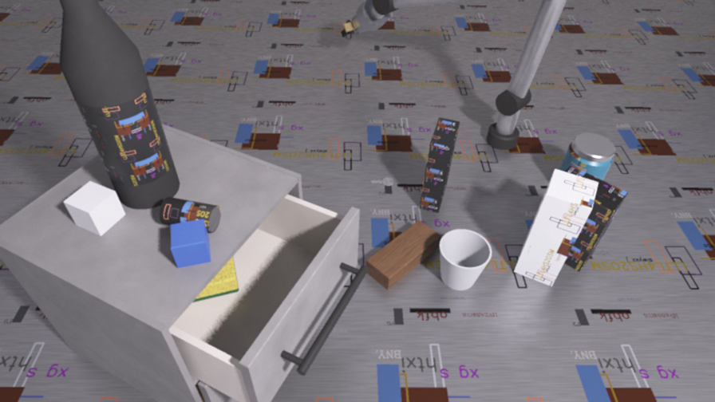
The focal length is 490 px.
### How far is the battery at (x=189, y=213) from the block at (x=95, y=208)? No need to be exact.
10 cm

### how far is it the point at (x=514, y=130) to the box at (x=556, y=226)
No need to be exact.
About 41 cm.

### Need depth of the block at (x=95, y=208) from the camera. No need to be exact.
I'd estimate 55 cm.

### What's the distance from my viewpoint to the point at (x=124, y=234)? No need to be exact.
It's roughly 58 cm from the lens.

